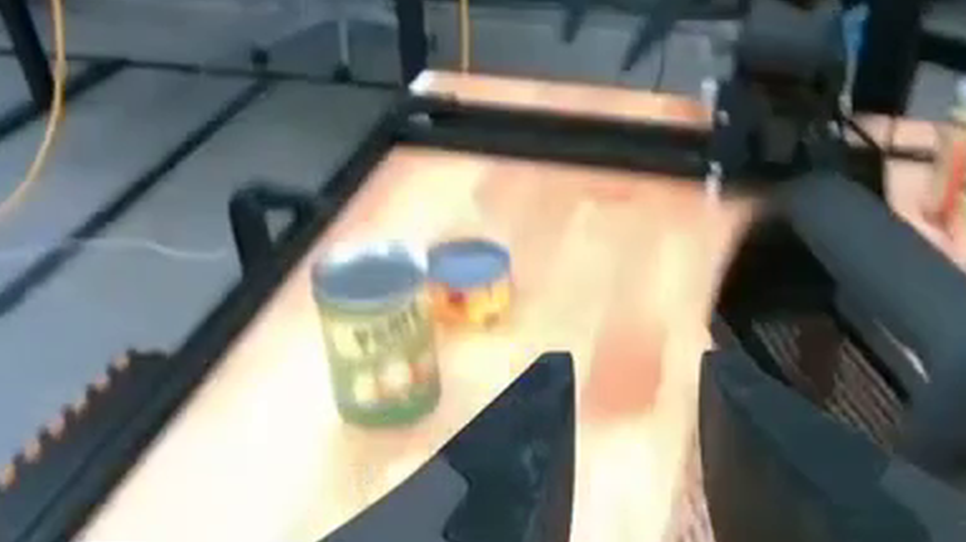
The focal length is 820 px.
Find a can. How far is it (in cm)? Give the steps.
Position in the image: (366, 278)
Edge pixels: (362, 246), (392, 425)
Size in pixels = sqrt((392 - 362)^2 + (425 - 246)^2) = 181 px
Actual size ≈ 10.9 cm
Depth = focal length * actual size / size in pixels = 820 * 10.9 / 181 = 49.4 cm
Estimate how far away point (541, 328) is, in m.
0.57
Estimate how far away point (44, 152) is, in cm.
240.9
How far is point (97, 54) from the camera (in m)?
3.04
